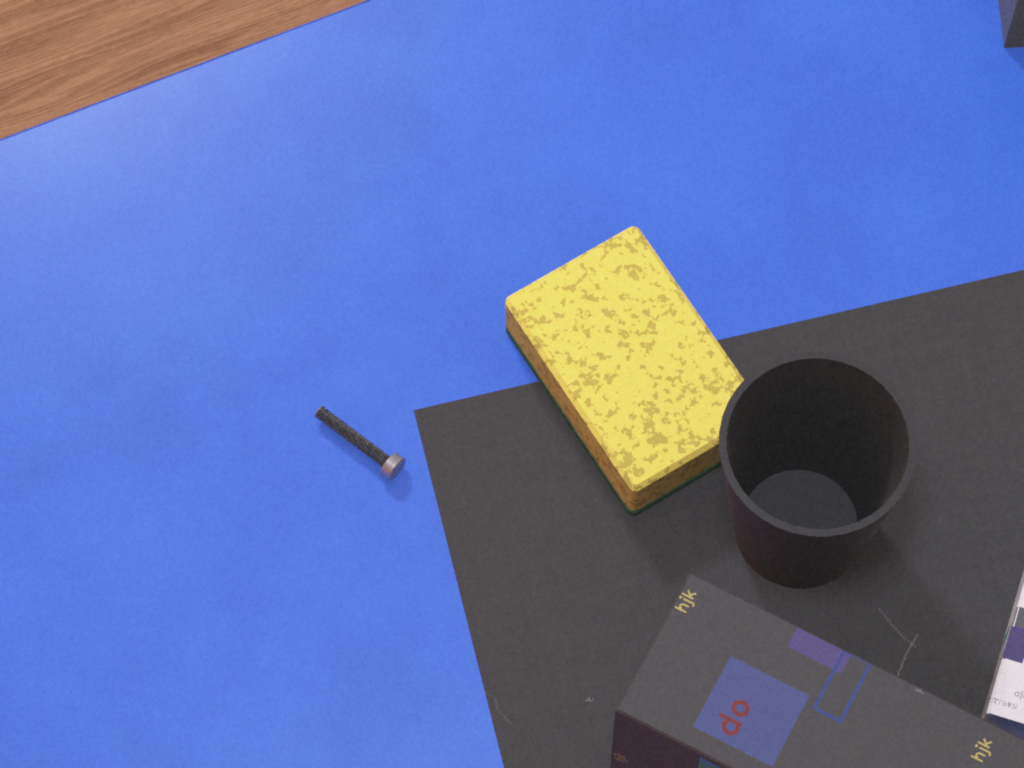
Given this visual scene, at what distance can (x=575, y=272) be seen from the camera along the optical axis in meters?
1.43

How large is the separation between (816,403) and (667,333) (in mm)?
76

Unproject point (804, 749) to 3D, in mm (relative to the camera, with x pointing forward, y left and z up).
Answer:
(1191, -101, -126)

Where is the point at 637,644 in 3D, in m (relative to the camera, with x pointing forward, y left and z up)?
(1.401, -0.051, -0.106)

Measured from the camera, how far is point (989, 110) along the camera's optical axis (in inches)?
58.70

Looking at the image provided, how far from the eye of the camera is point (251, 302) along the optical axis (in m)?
1.46

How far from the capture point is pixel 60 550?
141.8cm

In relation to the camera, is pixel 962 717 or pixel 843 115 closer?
pixel 962 717

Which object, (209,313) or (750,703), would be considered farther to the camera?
(209,313)

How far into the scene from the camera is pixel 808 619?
4.610ft

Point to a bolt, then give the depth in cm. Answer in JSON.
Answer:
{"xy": [363, 444], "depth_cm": 142.6}

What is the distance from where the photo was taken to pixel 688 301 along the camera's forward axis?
1.42m

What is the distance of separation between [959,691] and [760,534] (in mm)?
118

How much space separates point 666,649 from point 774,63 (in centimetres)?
38.0

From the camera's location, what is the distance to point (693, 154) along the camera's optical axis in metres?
1.48

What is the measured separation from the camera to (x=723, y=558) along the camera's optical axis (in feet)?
4.64

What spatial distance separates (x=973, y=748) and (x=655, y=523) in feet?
0.85
